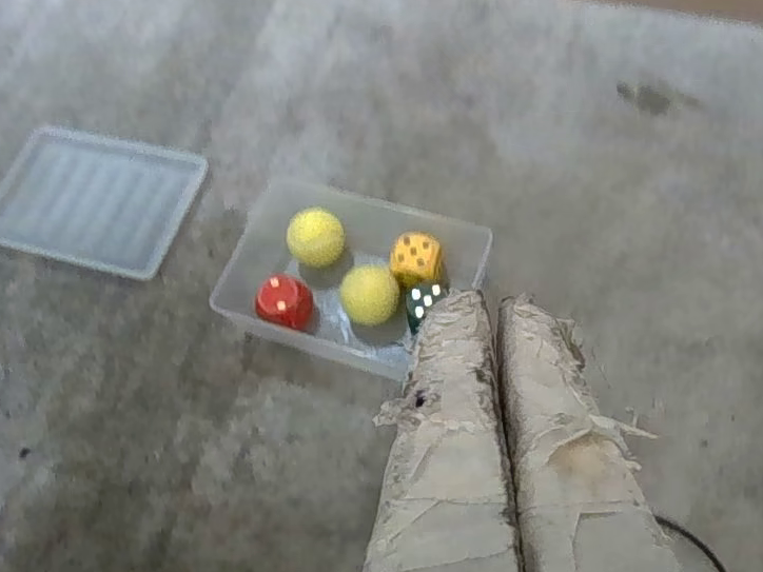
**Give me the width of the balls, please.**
Best guess: 0.068 meters.

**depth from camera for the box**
Roughly 0.767 meters from the viewpoint.

